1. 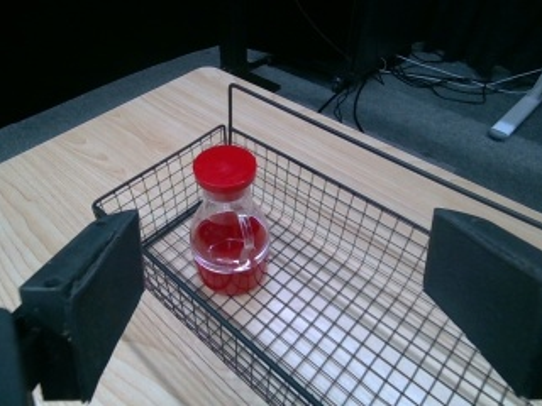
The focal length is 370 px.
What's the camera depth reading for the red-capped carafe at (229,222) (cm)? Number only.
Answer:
25.9
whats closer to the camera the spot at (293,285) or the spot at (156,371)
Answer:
spot at (156,371)
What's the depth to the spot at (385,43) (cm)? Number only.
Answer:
174.0
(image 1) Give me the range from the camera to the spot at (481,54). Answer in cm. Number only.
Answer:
186.5
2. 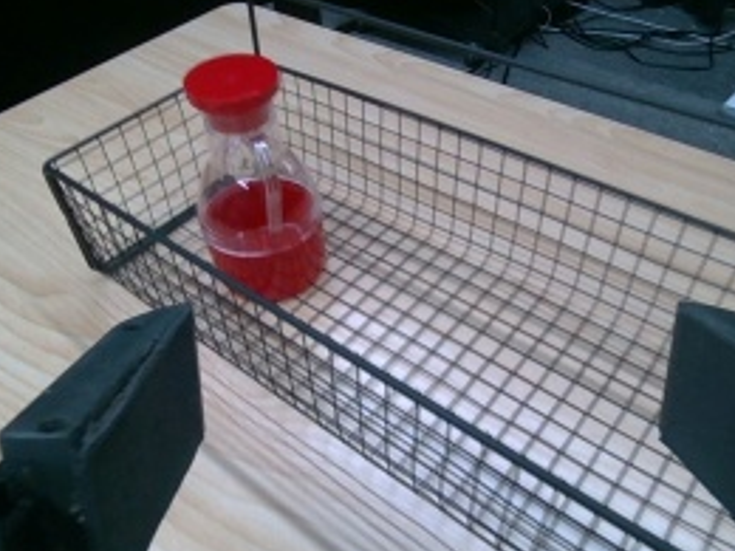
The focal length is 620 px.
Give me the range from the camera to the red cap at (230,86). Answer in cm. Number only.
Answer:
27.1
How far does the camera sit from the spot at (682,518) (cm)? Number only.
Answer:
24.5
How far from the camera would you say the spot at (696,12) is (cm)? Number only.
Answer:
190.0
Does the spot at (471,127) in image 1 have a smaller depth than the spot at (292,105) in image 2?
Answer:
no
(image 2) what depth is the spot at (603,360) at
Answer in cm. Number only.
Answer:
30.3
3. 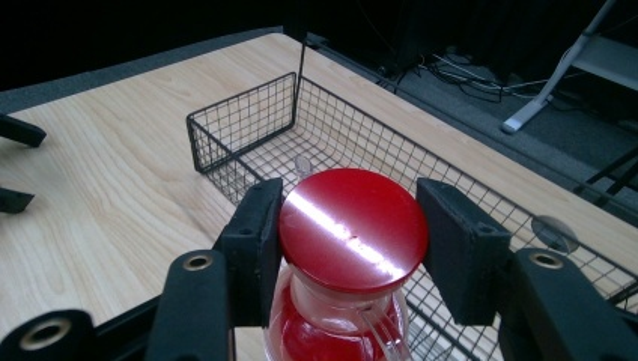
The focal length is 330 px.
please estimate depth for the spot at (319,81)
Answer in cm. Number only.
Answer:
52.2
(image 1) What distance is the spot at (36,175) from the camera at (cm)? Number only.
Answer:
40.4
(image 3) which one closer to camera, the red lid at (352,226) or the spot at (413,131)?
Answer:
red lid at (352,226)
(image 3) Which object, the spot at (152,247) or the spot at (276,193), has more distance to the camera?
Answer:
spot at (152,247)
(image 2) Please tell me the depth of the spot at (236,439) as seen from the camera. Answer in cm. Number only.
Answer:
28.3
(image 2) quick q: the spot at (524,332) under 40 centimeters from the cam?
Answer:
yes
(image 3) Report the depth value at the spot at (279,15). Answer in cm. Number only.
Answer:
187.8
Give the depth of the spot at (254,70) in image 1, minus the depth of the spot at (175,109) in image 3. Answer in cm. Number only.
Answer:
147.6
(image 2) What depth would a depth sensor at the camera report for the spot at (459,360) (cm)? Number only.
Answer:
30.7
